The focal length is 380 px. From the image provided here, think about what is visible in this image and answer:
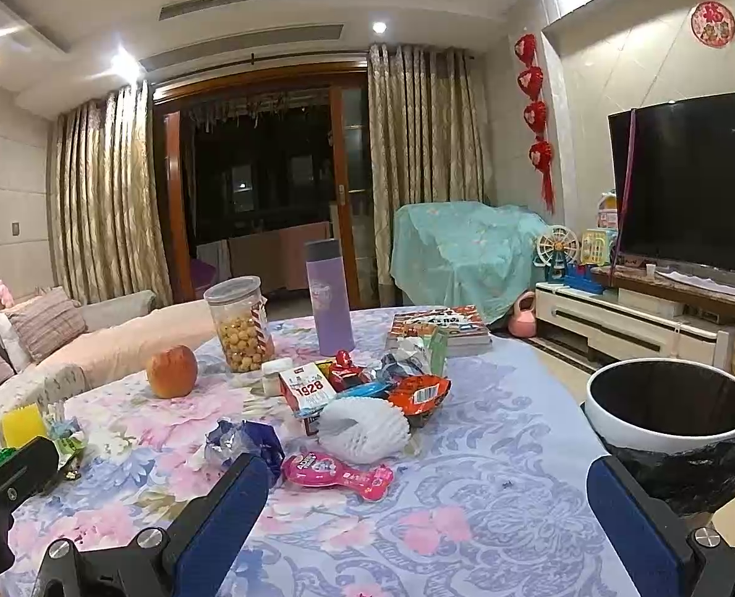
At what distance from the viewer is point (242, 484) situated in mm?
89

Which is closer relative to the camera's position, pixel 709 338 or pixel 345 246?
pixel 709 338

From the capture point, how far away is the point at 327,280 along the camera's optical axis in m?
0.63

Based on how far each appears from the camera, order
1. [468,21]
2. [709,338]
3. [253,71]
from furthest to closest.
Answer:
[253,71] > [468,21] > [709,338]

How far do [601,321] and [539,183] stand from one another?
1200mm

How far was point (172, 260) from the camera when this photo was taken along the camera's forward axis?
2.78 meters

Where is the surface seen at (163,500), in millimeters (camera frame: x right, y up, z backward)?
(-208, -184, -293)

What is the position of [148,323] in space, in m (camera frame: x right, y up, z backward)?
(-1.228, -0.098, -1.868)

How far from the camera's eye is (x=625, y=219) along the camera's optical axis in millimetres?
1389

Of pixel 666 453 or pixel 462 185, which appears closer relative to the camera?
pixel 666 453

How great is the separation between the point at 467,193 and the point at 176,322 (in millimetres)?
2338

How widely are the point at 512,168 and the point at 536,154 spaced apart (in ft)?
1.91

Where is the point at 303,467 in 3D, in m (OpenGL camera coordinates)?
(-0.060, -0.147, -0.311)

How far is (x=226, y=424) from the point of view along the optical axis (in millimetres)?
341

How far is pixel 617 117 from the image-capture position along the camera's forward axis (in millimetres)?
1346

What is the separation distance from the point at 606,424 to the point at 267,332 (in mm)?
542

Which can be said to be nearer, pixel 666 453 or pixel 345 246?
pixel 666 453

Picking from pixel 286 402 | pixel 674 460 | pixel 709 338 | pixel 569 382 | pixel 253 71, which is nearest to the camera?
pixel 674 460

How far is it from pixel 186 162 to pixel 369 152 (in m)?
1.84

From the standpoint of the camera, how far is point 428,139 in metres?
2.81

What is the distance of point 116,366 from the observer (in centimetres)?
157.2

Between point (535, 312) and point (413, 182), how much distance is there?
1.42 metres

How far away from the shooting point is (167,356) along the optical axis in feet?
1.80
